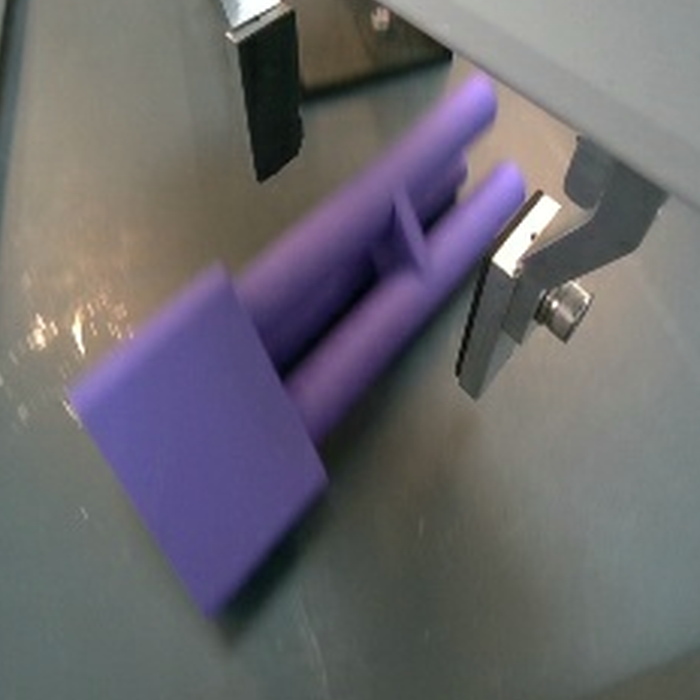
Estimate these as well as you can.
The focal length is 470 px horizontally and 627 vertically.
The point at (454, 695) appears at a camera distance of 0.12 metres.
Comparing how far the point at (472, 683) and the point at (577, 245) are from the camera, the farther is the point at (472, 683).
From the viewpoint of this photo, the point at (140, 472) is 0.10 metres away.
